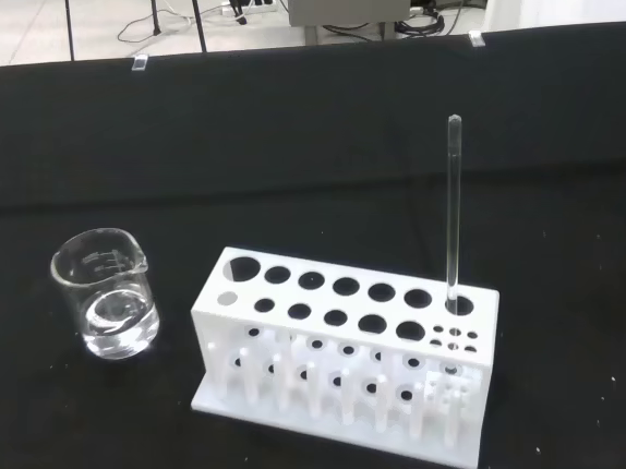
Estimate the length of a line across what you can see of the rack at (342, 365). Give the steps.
Real size ~ 22.8 cm
Edges: (196, 333), (490, 380)
Size in the image = sqrt((490 - 196)**2 + (380 - 333)**2) = 298 px
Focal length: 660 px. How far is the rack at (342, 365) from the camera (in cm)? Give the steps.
Distance = focal length * real size / size in the image = 660 * 22.8 / 298 = 50.5 cm
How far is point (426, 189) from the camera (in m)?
0.747
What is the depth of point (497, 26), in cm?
176.7
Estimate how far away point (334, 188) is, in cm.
75.5
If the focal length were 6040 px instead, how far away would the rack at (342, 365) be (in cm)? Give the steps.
Distance = focal length * real size / size in the image = 6040 * 22.8 / 298 = 462.1 cm
